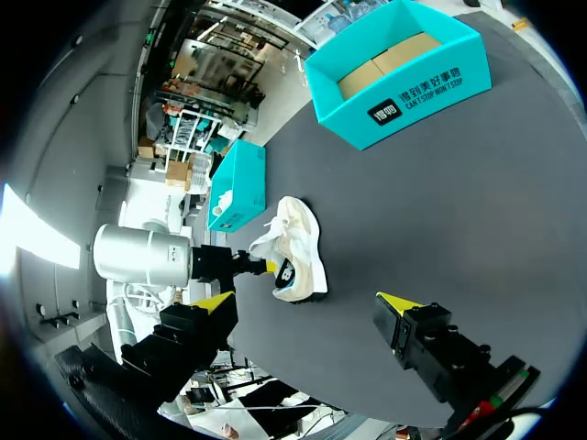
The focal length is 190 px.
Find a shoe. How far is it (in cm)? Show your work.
Location: (290, 242)
Endpoints: (273, 217), (312, 294)
Apparent size = sqrt((312 - 273)^2 + (294 - 217)^2) = 86 px
True size: about 21.1 cm
Distance = focal length * true size / apparent size = 190 * 21.1 / 86 = 46.6 cm
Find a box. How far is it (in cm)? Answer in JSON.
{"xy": [239, 173], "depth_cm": 67.3}
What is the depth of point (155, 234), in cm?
25.5
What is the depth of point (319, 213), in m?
0.50
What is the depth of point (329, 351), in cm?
41.0
